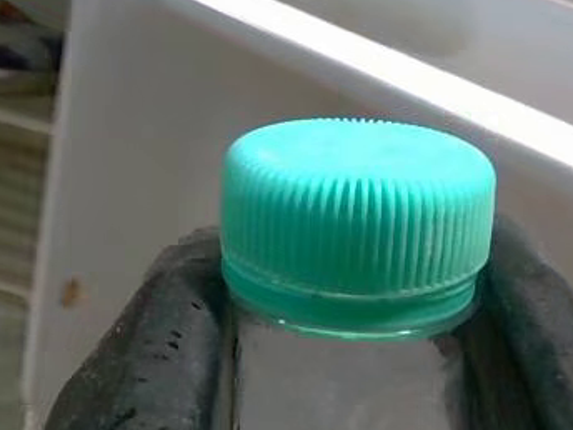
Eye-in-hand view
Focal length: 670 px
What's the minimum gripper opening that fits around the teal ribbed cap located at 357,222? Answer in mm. approximately 29 mm
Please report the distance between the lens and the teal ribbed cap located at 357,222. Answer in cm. approximately 6 cm
